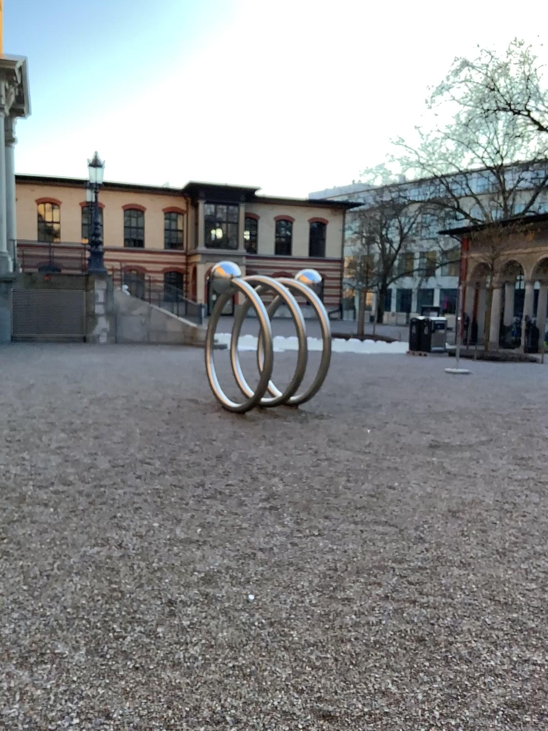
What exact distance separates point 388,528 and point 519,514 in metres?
1.15

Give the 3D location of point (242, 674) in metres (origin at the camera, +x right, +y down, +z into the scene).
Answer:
(-0.13, 1.36, 2.63)

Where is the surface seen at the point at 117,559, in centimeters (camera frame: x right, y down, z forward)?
(-94, 122, 368)

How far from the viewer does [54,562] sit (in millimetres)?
3627

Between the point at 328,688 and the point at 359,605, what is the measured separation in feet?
2.40

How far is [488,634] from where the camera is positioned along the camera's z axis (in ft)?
9.92

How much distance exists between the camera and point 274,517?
4539mm

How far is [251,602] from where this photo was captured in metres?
3.23

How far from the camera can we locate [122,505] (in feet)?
15.1

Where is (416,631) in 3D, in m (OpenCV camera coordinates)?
(0.71, 1.35, 3.02)

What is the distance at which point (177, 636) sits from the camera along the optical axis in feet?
9.45

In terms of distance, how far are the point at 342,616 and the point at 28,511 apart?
8.25 feet

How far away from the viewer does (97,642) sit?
2.82 m

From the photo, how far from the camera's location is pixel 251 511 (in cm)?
462

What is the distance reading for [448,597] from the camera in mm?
3389
